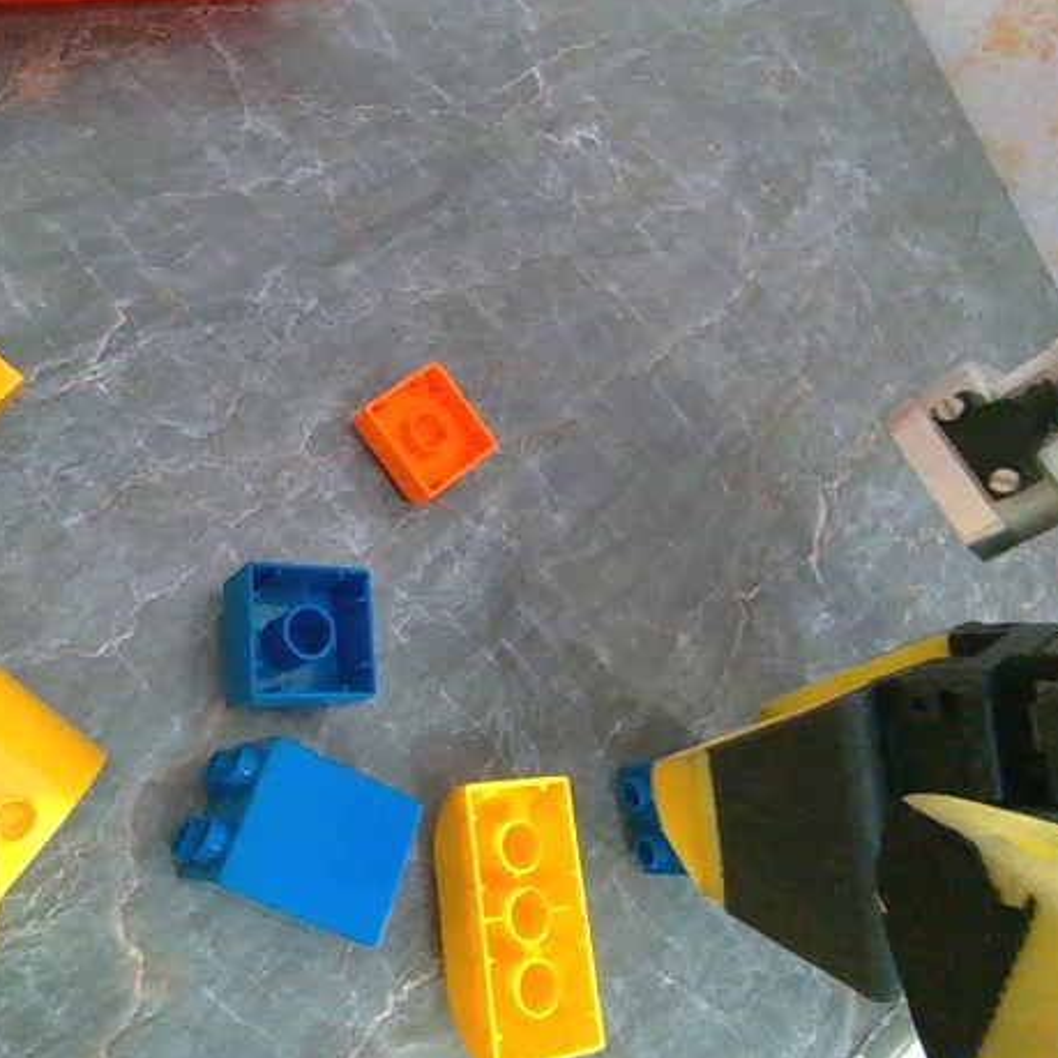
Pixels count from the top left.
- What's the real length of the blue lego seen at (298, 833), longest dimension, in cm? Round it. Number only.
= 5
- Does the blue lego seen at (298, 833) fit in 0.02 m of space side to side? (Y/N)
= N
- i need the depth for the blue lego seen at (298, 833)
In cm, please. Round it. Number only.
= 19
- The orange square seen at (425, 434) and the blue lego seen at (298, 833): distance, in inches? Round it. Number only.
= 5
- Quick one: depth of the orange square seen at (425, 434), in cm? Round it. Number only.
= 27
